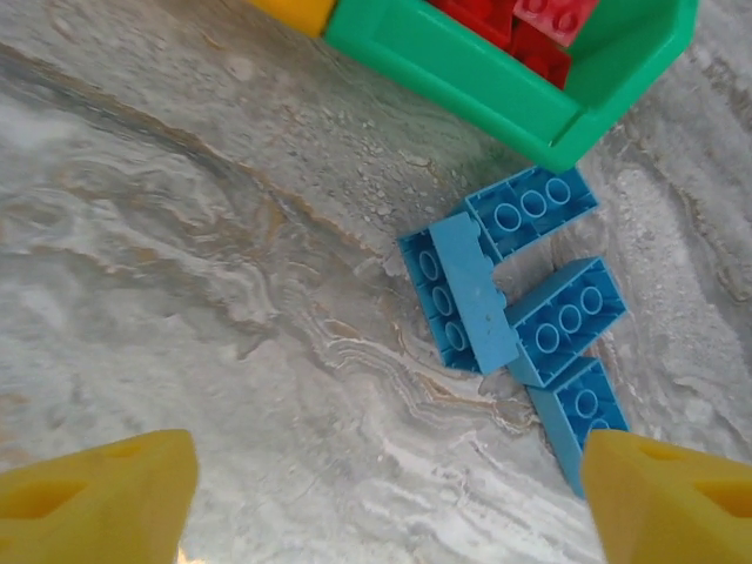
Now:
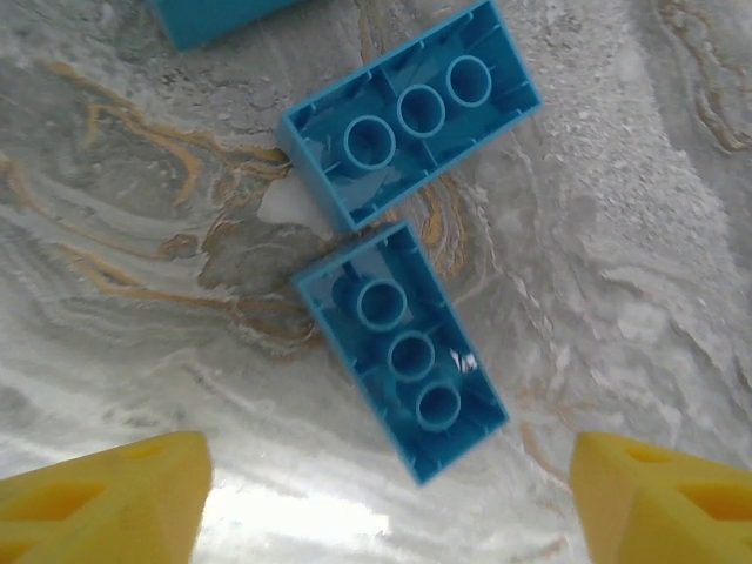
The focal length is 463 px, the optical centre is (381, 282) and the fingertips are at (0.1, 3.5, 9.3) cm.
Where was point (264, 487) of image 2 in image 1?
[506, 518]
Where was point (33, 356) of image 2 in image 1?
[402, 436]
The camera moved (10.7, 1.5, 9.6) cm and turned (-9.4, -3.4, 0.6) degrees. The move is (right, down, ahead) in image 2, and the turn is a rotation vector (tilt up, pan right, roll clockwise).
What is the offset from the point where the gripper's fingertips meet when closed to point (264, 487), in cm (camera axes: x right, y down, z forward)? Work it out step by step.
Match in image 1: (506, 518)
Lens distortion: small
Without the rotation = (506, 518) rotated by (9.4, 3.4, -0.6) degrees = (529, 431)
Disparity in x = 529 - 264 = 265 px
Pixels from centre = 529 - 381 = 148 px
Depth = (focal length · move right - pixels from centre · move ahead) / disparity = (463 · 10.7 - 148 · 9.6) / 265 = (4954.1 - 1420.8) / 265 = 3533.3 / 265 = 13.3 cm
Right of the camera = (x - centre x) · depth / focal length = (264 - 381) · 13.3 / 463 = -3.4 cm
Down from the camera = (y - centre y) · depth / focal length = (487 - 282) · 13.3 / 463 = 5.9 cm
Offset = (right, down, depth) - fingertips = (-3.4, 5.9, 13.3) - (0.1, 3.5, 9.3) = (-3.5, 2.4, 4.0) cm
Between the fingers? no
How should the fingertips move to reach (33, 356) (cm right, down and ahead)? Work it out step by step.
Match in image 1: (402, 436)
Lens distortion: small
Without the rotation = (402, 436) rotated by (9.4, 3.4, -0.6) degrees = (429, 355)
Disparity in x = 429 - 33 = 396 px
Pixels from centre = 429 - 381 = 48 px
Depth = (focal length · move right - pixels from centre · move ahead) / disparity = (463 · 10.7 - 48 · 9.6) / 396 = (4954.1 - 460.8) / 396 = 4493.3 / 396 = 11.3 cm
Right of the camera = (x - centre x) · depth / focal length = (33 - 381) · 11.3 / 463 = -8.5 cm
Down from the camera = (y - centre y) · depth / focal length = (356 - 282) · 11.3 / 463 = 1.8 cm
Offset = (right, down, depth) - fingertips = (-8.5, 1.8, 11.3) - (0.1, 3.5, 9.3) = (-8.6, -1.7, 2.0) cm
Between the fingers? no
